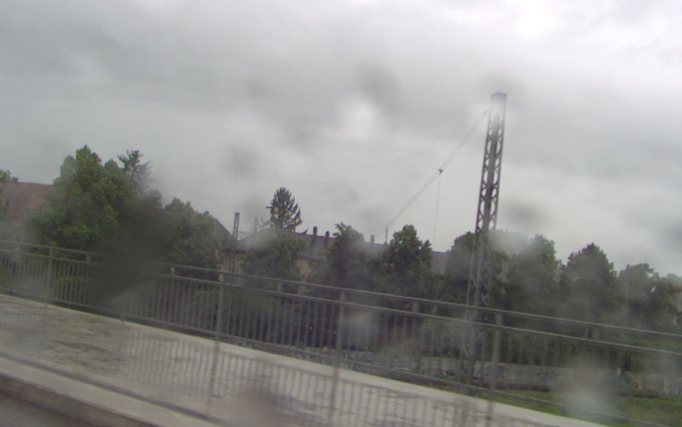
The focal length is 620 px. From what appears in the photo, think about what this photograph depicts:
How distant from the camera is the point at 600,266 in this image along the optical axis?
265ft

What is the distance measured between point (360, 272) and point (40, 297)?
5329 centimetres

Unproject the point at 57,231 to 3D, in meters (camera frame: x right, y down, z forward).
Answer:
(-30.06, 1.81, 65.08)

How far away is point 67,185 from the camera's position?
67255mm

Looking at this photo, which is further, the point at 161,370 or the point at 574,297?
the point at 574,297

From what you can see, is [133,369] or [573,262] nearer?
[133,369]

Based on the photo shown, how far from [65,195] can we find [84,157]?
526 cm

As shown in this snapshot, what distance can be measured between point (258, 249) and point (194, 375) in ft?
232

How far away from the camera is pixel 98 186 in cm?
6823

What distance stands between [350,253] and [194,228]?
21571mm

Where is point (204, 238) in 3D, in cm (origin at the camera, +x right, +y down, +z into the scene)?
(-1657, 286, 7525)

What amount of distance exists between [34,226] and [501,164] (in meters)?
60.2

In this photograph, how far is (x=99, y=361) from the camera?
24.4 ft

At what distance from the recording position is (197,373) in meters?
7.51

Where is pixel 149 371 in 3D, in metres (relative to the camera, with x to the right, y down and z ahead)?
(-2.27, 1.79, 7.18)

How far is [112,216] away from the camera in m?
67.3

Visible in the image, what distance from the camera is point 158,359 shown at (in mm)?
8227

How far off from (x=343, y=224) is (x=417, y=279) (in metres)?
16.2

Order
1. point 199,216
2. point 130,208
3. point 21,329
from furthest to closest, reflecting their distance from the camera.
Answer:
1. point 199,216
2. point 130,208
3. point 21,329

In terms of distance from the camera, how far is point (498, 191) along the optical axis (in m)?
19.3

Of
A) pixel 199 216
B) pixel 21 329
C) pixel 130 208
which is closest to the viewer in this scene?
pixel 21 329

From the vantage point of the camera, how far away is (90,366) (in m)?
7.06

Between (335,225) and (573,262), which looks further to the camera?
(573,262)
